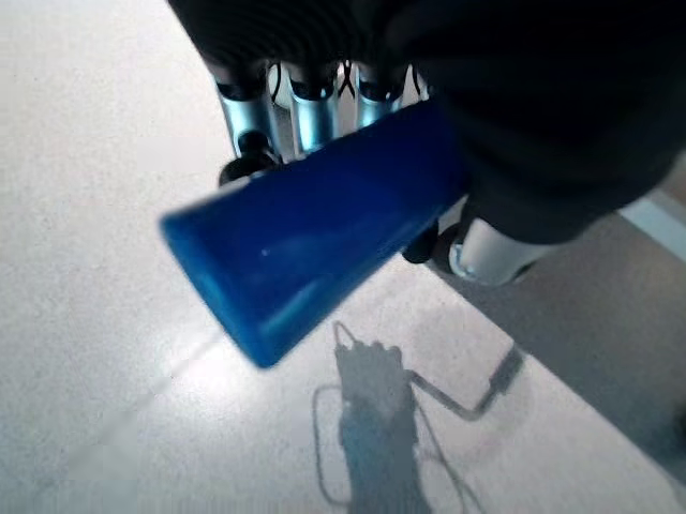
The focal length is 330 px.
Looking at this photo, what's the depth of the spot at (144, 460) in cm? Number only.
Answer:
29.7
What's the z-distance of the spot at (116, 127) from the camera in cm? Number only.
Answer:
40.8
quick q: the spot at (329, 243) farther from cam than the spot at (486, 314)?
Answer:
Nope
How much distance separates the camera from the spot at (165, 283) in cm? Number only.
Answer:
35.0
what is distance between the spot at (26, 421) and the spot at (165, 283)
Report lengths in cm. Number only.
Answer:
16.2
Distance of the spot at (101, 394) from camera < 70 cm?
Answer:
Yep
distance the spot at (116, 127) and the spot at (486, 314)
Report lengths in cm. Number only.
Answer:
48.2
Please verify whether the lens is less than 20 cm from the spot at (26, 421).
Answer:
Nope
